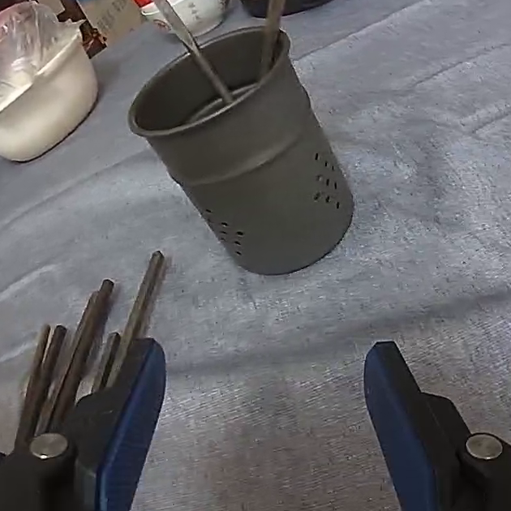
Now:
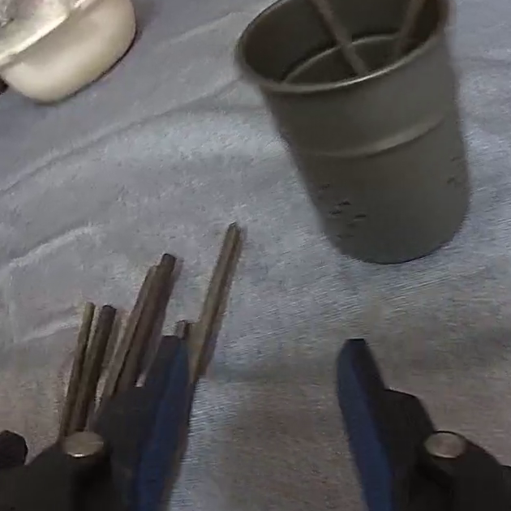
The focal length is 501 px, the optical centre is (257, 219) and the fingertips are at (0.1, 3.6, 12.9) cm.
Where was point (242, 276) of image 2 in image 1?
[165, 295]
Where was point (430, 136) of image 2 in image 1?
[281, 160]
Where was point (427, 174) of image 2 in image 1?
[290, 193]
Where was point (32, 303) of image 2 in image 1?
[6, 332]
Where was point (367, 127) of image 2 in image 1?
[222, 157]
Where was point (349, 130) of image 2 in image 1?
[211, 161]
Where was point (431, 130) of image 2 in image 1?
[281, 155]
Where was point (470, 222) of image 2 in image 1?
[351, 233]
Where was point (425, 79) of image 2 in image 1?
[263, 114]
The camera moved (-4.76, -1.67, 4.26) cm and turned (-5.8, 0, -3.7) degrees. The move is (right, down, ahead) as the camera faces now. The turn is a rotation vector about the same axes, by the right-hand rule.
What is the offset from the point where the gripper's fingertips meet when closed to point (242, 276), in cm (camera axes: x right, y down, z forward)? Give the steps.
Match in image 1: (165, 295)
Lens distortion: small
Without the rotation = (165, 295) rotated by (5.8, 0, 3.7) degrees = (163, 238)
Parallax in x = 163 − 242 = -79 px
Pixels from centre = 163 − 257 = -94 px
Depth = (focal length × move right − pixels from centre × move ahead) / parallax = (501 × (-4.76) − (-94) × 4.26) / (-79) = (-2384.76 − (-400.44)) / (-79) = -1984.32 / (-79) = 25.1 cm
Right of the camera = (x − centre x) × depth / focal length = (242 − 257) × 25.1 / 501 = -0.8 cm
Down from the camera = (y − centre y) × depth / focal length = (276 − 219) × 25.1 / 501 = 2.9 cm
From the fingertips = (right, down, depth) − fingertips = (-0.8, 2.9, 25.1) − (0.1, 3.6, 12.9) = (-0.9, -0.7, 12.2) cm
If I closed now, would that point be between the fingertips? no
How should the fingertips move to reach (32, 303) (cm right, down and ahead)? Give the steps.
Match in image 1: (6, 332)
Lens distortion: too large to triangulate
Depth by eye ≈ 29.4 cm
Right of the camera ≈ -14.4 cm
Down from the camera ≈ 5.4 cm
From the fingertips = (right, down, depth) − fingertips = (-14.4, 5.4, 29.4) − (0.1, 3.6, 12.9) = (-14.5, 1.8, 16.5) cm
If I closed now, would that point be between the fingertips? no
